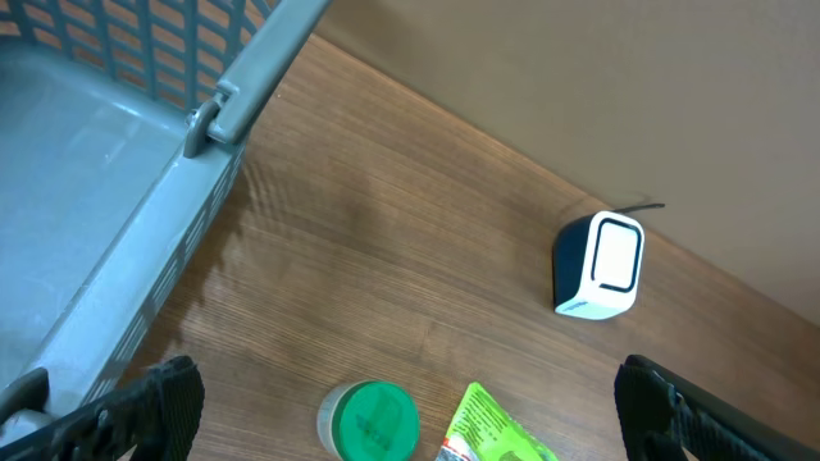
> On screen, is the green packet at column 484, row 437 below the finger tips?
Yes.
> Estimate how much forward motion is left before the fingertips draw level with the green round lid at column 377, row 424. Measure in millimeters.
151 millimeters forward.
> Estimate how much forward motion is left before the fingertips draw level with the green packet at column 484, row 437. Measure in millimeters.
211 millimeters forward.
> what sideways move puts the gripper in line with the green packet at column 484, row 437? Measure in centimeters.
Something like 7.5 centimeters right.
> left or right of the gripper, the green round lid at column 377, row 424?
Left.
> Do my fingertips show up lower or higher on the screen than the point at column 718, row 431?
The fingertips are higher in the camera image.
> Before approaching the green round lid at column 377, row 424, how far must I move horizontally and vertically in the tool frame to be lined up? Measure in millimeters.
Go 25 millimeters left and 202 millimeters down.
